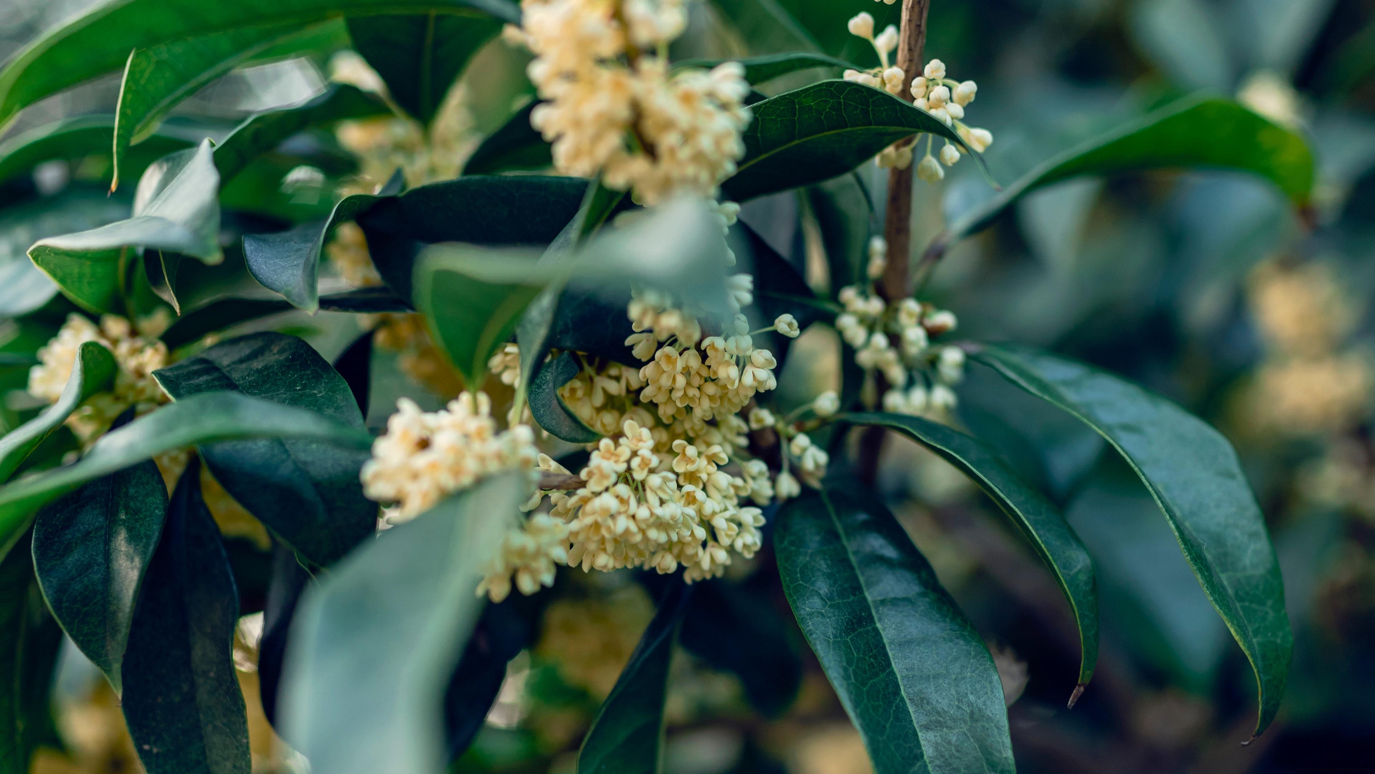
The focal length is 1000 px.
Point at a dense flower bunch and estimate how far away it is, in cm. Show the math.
Pixel: (901, 343)
Endpoints: (869, 241), (945, 411)
Apparent size = √((945 − 869)² + (411 − 241)²) = 186 px
Physical size ≈ 3.2 cm
Depth = focal length × physical size / apparent size = 1000 × 3.2 / 186 = 17.2 cm
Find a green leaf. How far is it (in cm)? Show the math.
Pixel: (1184, 499)
Endpoints: (1027, 347), (1291, 650)
Apparent size = √((1291 − 1027)² + (650 − 347)²) = 402 px
Physical size ≈ 6.5 cm
Depth = focal length × physical size / apparent size = 1000 × 6.5 / 402 = 16.2 cm
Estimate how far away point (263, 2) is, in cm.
13.1
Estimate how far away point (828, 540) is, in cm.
15.6
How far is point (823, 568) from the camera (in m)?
0.15
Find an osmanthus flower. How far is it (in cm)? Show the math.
Pixel: (127, 378)
Endpoints: (30, 394), (167, 347)
Apparent size = √((167 − 30)² + (394 − 347)²) = 145 px
Physical size ≈ 2.3 cm
Depth = focal length × physical size / apparent size = 1000 × 2.3 / 145 = 15.9 cm
